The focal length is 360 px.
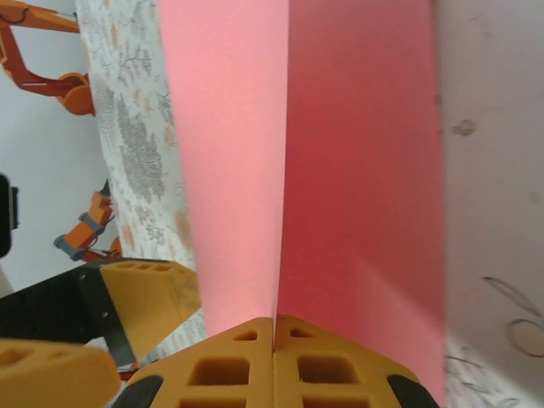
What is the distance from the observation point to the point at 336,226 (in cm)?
11.7

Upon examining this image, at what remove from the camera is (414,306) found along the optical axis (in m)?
0.097

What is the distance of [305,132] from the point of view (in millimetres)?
120

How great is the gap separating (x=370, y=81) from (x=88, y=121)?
569mm

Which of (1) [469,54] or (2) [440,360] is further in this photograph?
(2) [440,360]

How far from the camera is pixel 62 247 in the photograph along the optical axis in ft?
1.927

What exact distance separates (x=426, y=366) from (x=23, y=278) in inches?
25.42

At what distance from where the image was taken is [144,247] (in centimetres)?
39.9

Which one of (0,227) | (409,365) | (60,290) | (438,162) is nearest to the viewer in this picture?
(438,162)

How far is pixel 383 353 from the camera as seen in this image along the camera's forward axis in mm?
111

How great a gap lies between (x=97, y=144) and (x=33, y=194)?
0.120 meters

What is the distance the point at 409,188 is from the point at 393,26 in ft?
0.127

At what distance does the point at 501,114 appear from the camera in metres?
0.069

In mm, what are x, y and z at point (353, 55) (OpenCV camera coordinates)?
(22, -40, 96)

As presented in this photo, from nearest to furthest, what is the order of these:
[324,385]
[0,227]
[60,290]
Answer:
[324,385], [0,227], [60,290]

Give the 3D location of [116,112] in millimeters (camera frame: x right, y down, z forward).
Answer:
(-162, -96, 374)

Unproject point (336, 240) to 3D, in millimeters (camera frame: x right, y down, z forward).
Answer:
(21, 12, 119)

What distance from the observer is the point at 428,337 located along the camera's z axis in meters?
0.095

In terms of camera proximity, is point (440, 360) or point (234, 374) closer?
point (234, 374)

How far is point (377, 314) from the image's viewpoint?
0.109 m

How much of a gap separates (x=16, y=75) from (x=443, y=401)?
23.99 inches

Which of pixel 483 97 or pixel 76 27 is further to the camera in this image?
pixel 76 27

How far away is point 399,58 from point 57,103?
57.7 centimetres
